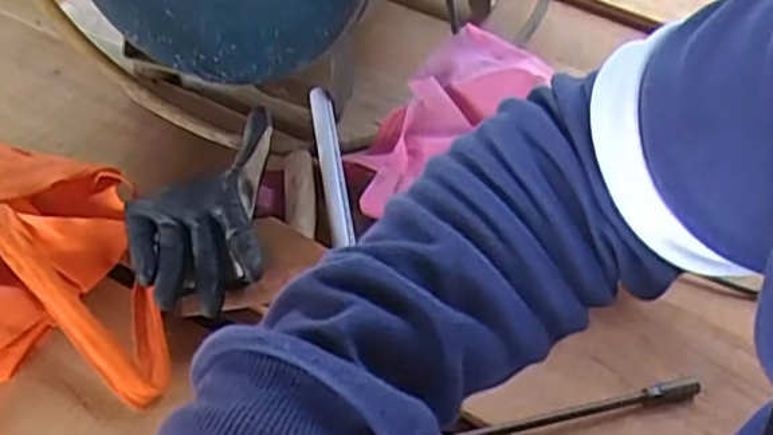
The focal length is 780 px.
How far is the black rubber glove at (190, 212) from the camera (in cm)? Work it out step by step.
Endpoints: (263, 107), (162, 309)
Real size ≈ 19.0 cm
Apparent size = √((263 − 162)² + (309 − 107)²) = 226 px
Depth = focal length × real size ÷ apparent size = 780 × 19.0 ÷ 226 = 65.6 cm
